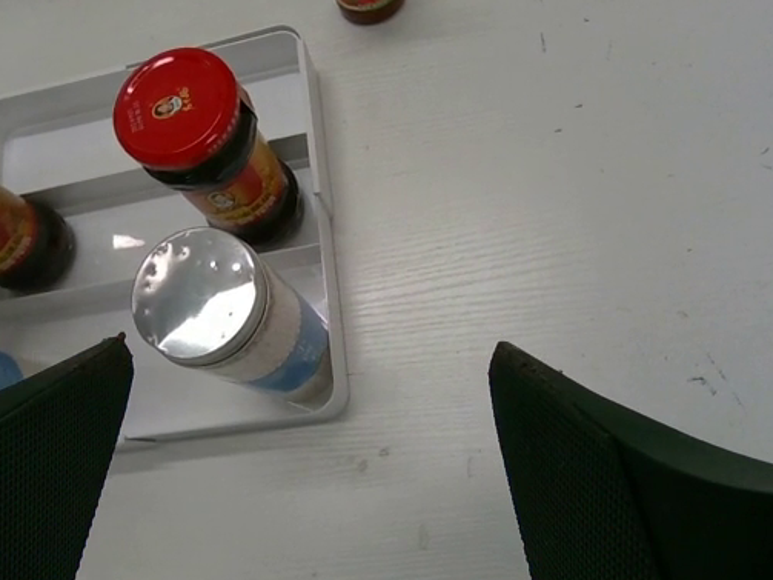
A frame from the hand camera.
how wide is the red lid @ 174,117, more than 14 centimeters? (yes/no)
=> No
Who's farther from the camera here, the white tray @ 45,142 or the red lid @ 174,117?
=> Looks like the white tray.
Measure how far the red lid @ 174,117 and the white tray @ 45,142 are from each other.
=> Best guess: 24.7 centimeters.
